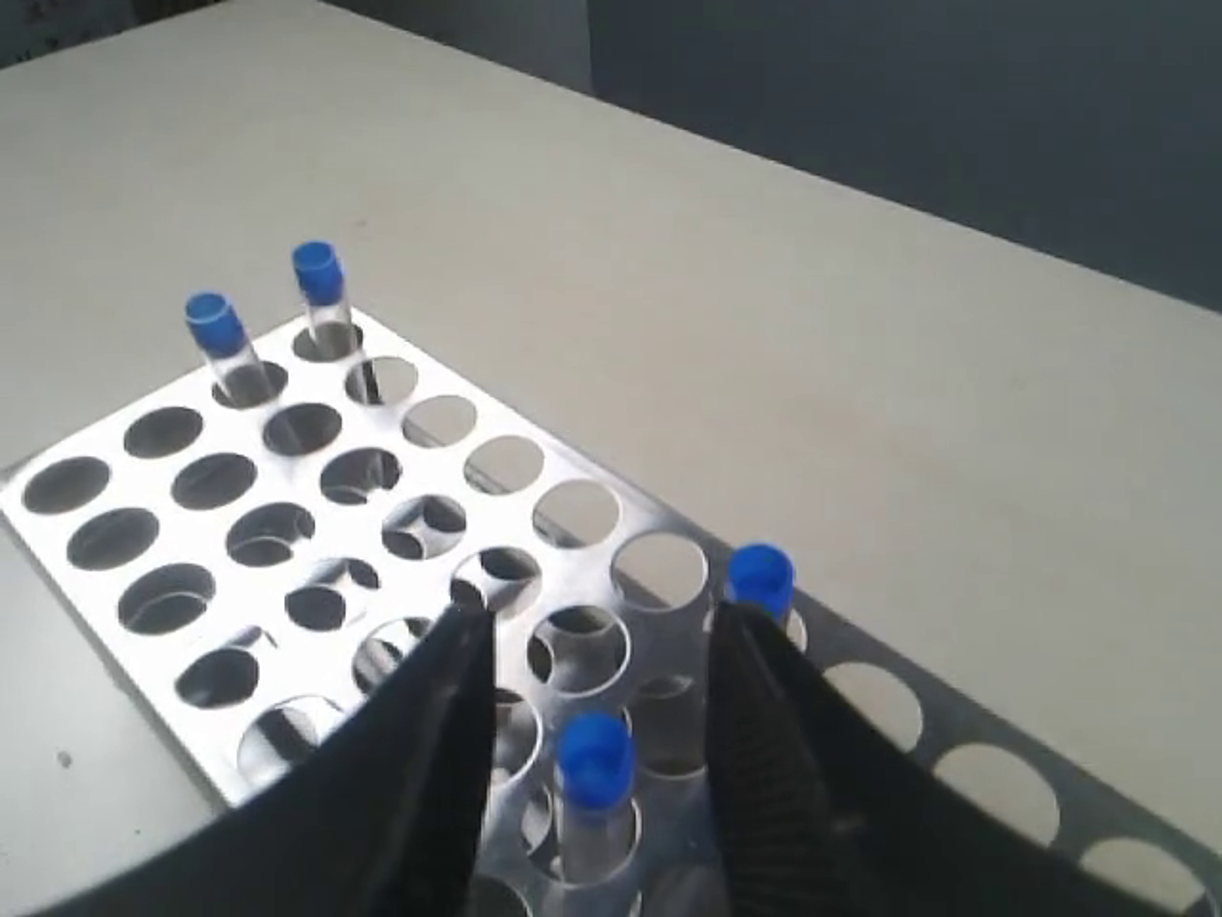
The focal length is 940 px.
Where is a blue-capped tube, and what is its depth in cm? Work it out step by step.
Location: (596, 755)
Edge pixels: (560, 798), (631, 798)
Apparent span = 631 - 560 = 71 px
True span ~ 1.1 cm
Depth = focal length * true span / apparent span = 940 * 1.1 / 71 = 14.6 cm
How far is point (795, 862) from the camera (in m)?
0.08
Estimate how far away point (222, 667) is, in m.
0.20
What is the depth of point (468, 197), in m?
0.52
